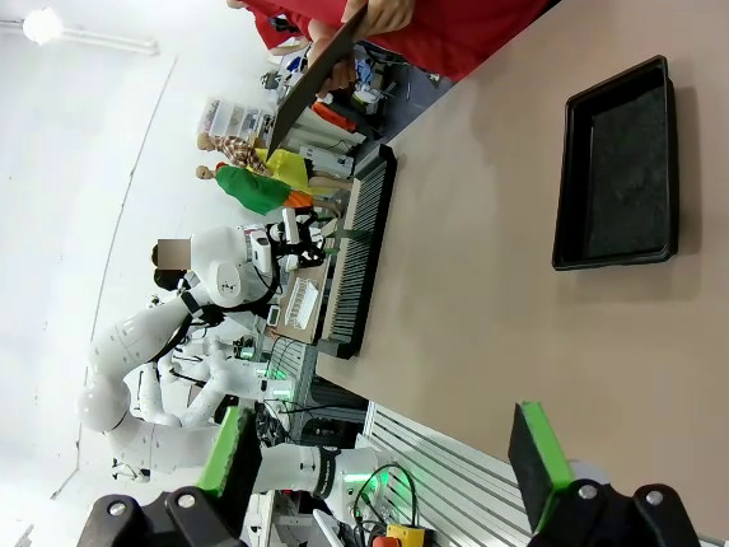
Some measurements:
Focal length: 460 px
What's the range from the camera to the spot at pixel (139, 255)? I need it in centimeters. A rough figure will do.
505 cm

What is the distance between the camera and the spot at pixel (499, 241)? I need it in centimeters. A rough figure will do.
57 cm

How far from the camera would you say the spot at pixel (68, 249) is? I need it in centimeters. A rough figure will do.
461 cm

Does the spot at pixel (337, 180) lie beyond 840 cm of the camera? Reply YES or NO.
NO

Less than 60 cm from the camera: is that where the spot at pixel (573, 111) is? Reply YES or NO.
YES

